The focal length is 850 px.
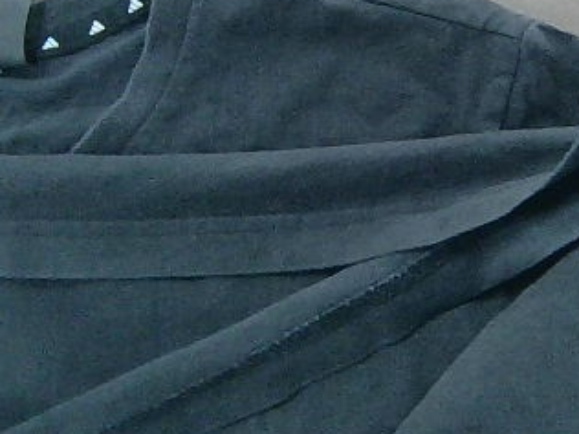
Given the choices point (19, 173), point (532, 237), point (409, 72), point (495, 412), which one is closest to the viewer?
point (495, 412)

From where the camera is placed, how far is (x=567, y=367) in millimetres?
257

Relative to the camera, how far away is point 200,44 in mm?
316

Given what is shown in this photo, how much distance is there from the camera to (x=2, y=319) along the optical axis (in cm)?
33.3

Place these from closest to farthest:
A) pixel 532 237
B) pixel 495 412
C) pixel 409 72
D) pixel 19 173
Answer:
pixel 495 412 → pixel 532 237 → pixel 409 72 → pixel 19 173

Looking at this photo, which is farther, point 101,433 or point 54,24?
point 54,24

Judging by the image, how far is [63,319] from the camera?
329 mm

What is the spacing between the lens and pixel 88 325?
0.327 m

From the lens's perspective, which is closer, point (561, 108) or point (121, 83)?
point (561, 108)

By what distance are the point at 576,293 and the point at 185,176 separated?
142 mm

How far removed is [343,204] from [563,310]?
8.4 centimetres

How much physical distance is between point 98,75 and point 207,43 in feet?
0.152

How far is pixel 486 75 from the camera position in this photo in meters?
0.294

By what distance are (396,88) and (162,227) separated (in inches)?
3.94

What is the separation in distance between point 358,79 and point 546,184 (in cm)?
8.0

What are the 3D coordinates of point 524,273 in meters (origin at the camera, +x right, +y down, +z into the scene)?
(0.081, 0.020, 0.286)

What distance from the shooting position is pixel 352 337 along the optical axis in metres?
0.296

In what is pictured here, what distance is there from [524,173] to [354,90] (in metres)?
0.069

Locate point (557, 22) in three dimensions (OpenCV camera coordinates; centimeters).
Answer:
(9.6, -7.0, 29.5)

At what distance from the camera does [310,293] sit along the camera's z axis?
29.6cm

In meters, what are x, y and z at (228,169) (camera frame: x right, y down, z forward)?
(-0.022, -0.017, 0.307)

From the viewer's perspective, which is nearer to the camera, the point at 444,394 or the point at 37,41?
the point at 444,394

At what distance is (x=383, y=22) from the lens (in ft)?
0.992
